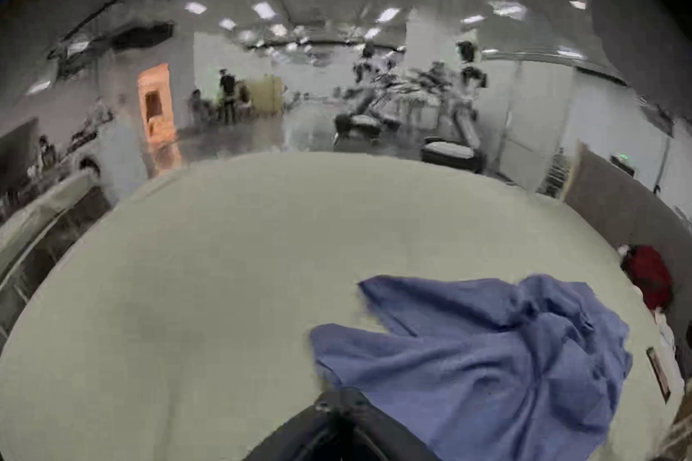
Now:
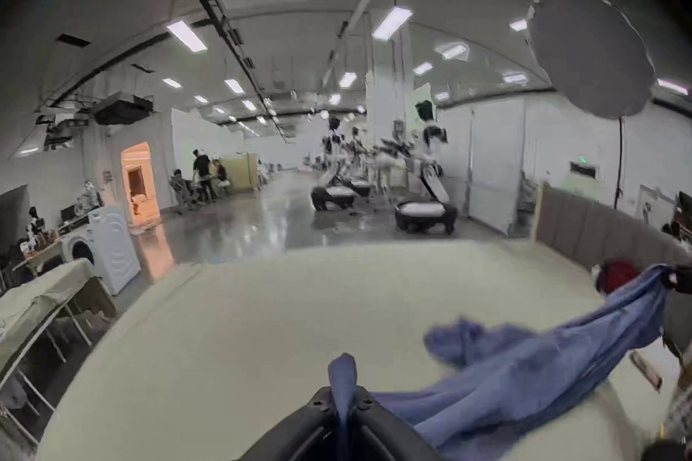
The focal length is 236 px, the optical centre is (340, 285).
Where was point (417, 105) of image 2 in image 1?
[459, 45]
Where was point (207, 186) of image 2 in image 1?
[228, 107]
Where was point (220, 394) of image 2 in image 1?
[181, 267]
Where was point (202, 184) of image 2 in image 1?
[224, 104]
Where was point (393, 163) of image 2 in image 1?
[426, 99]
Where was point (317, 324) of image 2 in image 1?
[313, 207]
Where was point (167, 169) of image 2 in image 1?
[186, 90]
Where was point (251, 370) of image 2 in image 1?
[223, 244]
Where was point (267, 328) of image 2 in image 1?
[255, 207]
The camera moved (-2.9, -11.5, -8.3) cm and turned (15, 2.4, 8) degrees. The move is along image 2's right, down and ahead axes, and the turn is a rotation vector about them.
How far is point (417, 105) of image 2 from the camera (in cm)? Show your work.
Same point in image 1: (459, 45)
Lens distortion: too large to triangulate
Estimated depth ≈ 198.5 cm
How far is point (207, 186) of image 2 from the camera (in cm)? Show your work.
Same point in image 1: (228, 107)
Lens distortion: too large to triangulate
Estimated depth ≈ 526.3 cm
